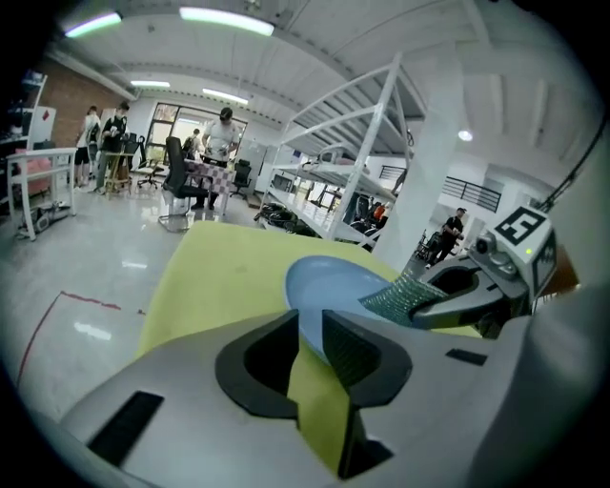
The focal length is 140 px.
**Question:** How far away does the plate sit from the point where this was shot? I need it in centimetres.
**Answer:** 27.7 centimetres.

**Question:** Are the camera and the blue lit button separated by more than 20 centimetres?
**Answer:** No blue lit button visible.

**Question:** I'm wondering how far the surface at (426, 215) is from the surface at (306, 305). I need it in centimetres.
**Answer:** 117.7 centimetres.

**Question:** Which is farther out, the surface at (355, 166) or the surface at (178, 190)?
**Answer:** The surface at (178, 190).

